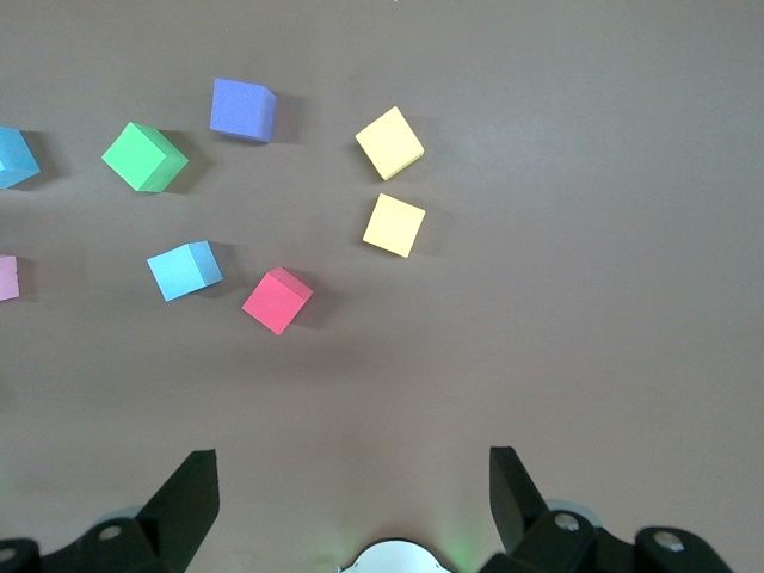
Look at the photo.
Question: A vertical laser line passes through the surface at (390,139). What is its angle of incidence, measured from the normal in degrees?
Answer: ~2°

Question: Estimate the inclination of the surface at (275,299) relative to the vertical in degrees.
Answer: ~89°

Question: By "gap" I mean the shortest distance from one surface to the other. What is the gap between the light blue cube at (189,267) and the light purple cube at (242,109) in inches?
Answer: ~6 in

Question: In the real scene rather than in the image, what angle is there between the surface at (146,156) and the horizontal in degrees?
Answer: ~1°

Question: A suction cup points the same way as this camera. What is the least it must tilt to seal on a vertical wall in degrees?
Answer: ~80°

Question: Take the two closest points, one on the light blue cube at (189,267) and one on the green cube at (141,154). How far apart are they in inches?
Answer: ~3 in

